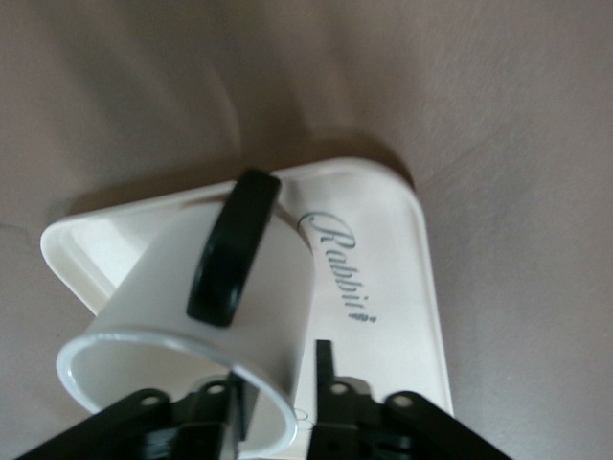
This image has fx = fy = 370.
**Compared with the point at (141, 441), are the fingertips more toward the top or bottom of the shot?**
top

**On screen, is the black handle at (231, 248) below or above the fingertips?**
above

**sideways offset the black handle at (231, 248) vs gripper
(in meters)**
left 0.014 meters

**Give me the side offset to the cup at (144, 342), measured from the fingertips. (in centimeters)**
left 4.0 centimeters

